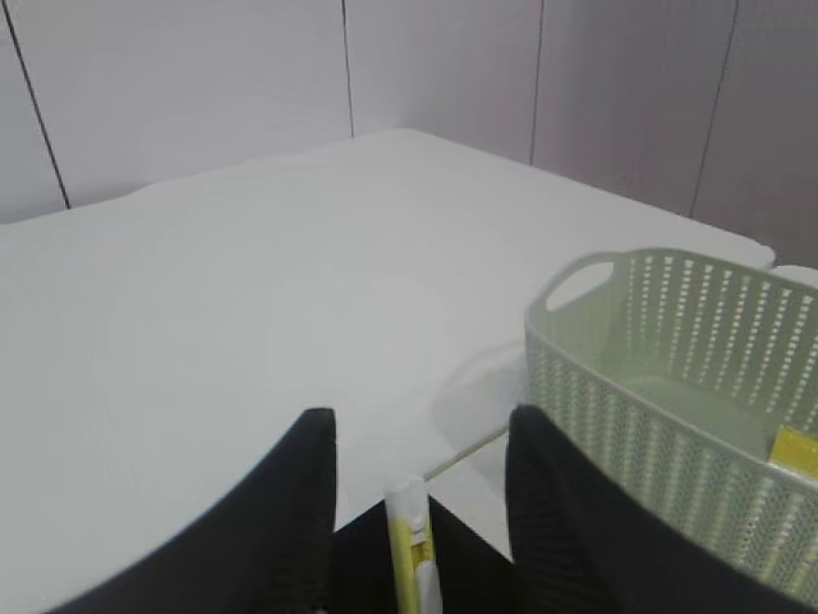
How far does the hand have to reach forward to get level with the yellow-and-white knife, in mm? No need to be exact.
About 64 millimetres, forward only.
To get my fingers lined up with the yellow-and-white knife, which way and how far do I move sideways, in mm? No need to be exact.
Close to 2 millimetres to the left.
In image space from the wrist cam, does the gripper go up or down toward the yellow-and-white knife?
Direction: down.
